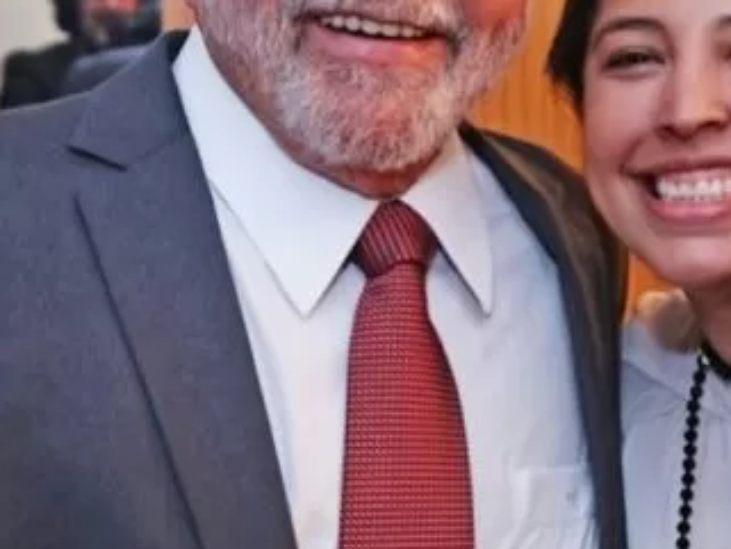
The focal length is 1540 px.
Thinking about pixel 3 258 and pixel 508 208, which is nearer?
pixel 3 258

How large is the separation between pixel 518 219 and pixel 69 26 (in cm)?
295

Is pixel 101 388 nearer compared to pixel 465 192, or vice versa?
pixel 101 388

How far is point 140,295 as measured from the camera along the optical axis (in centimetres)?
103

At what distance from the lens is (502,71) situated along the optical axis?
1.16 metres

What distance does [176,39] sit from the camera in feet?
3.99

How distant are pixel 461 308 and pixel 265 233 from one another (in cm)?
18

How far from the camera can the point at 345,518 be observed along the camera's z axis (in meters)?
1.07

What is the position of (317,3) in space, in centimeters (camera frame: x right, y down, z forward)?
(-3, -19, 108)

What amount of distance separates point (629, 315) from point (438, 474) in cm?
41

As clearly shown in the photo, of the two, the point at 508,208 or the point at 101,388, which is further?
the point at 508,208

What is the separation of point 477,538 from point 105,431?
287mm

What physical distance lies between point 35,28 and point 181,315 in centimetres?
409

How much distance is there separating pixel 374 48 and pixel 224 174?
141 mm

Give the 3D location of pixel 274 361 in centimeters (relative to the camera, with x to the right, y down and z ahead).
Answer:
(-6, 6, 109)

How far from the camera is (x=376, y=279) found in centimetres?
113

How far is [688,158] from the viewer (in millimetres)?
1137

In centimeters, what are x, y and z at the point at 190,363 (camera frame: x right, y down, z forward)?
(-11, 6, 102)

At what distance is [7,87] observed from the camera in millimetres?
3864

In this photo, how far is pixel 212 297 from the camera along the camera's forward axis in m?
1.04

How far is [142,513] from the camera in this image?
991mm
